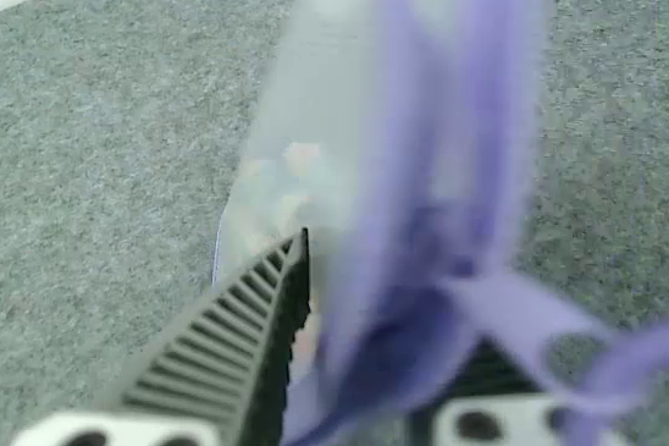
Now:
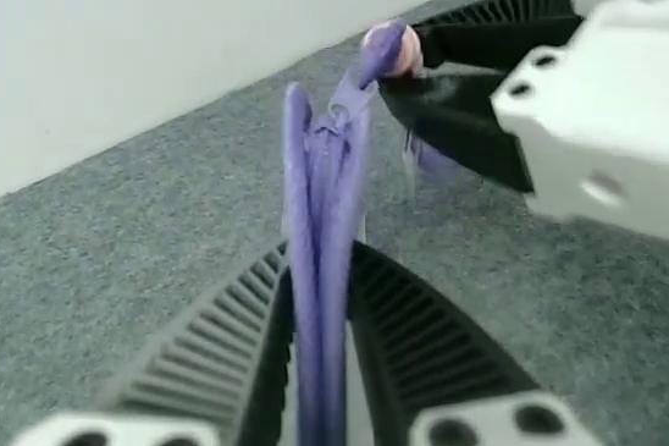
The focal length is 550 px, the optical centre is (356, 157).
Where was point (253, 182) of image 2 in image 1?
[117, 119]
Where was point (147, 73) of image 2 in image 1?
out of view
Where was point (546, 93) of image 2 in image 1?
out of view
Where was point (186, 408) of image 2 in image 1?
on the gripper
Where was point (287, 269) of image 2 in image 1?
on the gripper
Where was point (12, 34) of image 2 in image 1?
out of view
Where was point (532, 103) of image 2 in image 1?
out of view
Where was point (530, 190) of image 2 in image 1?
moved
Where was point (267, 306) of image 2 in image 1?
on the gripper
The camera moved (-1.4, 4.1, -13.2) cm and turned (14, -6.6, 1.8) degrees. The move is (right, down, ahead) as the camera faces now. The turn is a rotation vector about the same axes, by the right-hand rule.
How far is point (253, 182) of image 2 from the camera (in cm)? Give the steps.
Same point in image 1: (117, 119)
Lens distortion: small
Corrected for the turn = (117, 119) rotated by (-14, 6.6, -1.8) degrees = (187, 260)
Parallax in y = 260 − 182 = 78 px
Pixels from centre = 260 − 157 = 103 px
Depth = (focal length × move down − pixels from centre × move ahead) ÷ parallax = (550 × 4.1 − 103 × (-13.2)) ÷ 78 = (2255 − (-1359.6)) ÷ 78 = 3614.6 ÷ 78 = 46.3 cm
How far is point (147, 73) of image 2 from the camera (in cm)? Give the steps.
Same point in image 1: out of view, so can't triangulate
Depth by eye ≈ 49.7 cm
